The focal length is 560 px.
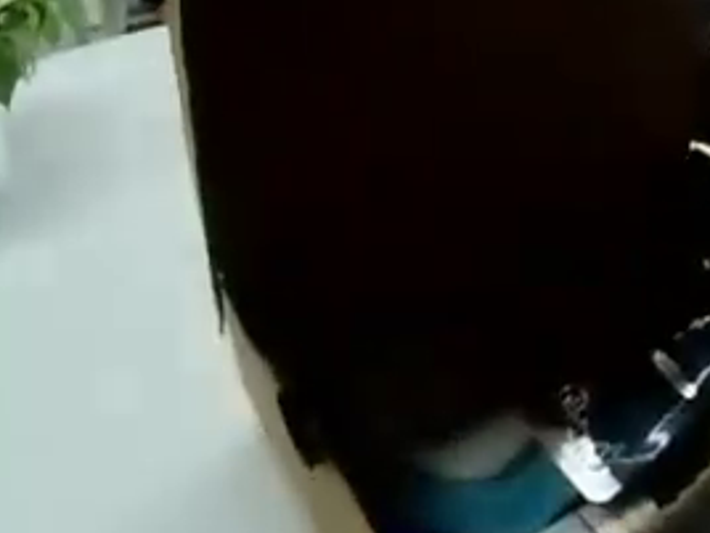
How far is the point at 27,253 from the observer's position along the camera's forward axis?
387 millimetres

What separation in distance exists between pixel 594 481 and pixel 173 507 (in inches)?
7.02

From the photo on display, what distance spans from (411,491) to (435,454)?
0.018m

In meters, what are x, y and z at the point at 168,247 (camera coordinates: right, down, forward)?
(-0.132, -0.015, 0.381)

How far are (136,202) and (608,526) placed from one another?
40.4cm

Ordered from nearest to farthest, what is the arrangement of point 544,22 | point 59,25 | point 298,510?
point 544,22 < point 298,510 < point 59,25

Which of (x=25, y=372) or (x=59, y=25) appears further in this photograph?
(x=59, y=25)

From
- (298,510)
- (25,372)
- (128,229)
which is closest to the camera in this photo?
(298,510)

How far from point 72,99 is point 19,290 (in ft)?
1.404

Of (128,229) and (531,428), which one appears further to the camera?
(128,229)

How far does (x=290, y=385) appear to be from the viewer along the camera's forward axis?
0.533 feet

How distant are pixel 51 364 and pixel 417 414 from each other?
22.1cm

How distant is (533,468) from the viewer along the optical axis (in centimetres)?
19.8

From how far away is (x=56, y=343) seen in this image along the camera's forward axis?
12.18 inches

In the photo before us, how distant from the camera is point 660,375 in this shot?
7.95 inches

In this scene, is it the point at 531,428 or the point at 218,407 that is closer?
the point at 531,428

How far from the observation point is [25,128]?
0.607m

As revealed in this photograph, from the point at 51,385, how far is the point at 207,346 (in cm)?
9.7

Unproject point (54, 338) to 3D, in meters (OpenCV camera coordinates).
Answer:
(-0.189, 0.040, 0.312)

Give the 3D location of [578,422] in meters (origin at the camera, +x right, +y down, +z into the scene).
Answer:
(0.086, 0.060, 0.198)

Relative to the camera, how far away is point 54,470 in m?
0.238

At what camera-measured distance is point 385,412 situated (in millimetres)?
221

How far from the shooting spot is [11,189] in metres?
0.476
